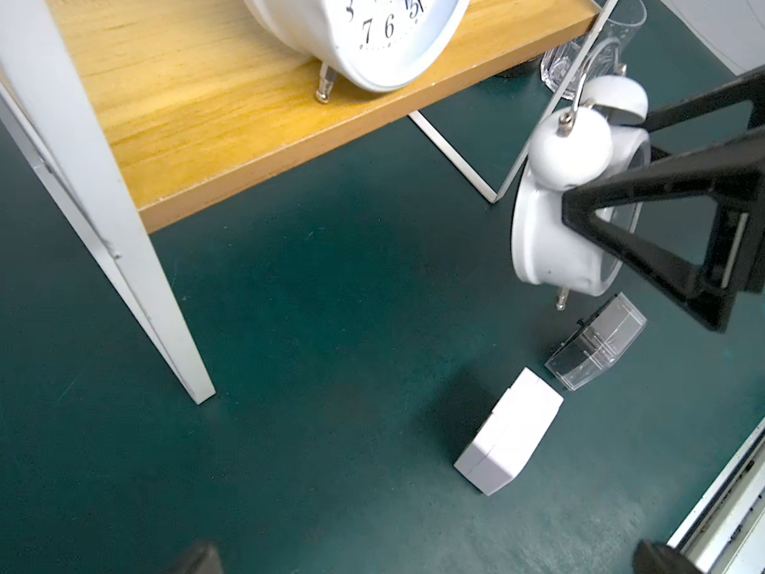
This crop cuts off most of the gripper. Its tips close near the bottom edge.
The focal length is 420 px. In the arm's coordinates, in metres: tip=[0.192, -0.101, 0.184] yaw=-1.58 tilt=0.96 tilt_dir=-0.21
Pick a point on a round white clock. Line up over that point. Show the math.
Round white clock: pixel (370, 16)
Going straight down, the gripper lands at: (354, 563)
Offset right in the picture ≈ -0.026 m (as if seen from straight overhead; perspective puts the point's pixel right of the landing spot)
Offset up in the picture ≈ 0.158 m
Picture right, in the arm's axes = (cos(yaw), sin(yaw)) = (cos(-1.58), sin(-1.58)) = (-0.009, -1.000)
Picture up, in the arm's axes = (-sin(yaw), cos(yaw)) = (1.000, -0.009)
Move = offset right × picture right + offset up × picture up = -0.026 × (-0.009, -1.000) + 0.158 × (1.000, -0.009) = (0.158, 0.025) m
New position = tip + move = (0.192, -0.101) + (0.158, 0.025) = (0.350, -0.076) m
Length of the move = √(0.158² + 0.025²) = 0.160 m
Lined up to begin with (within 0.02 m)? 0.160 ≥ 0.02, so no
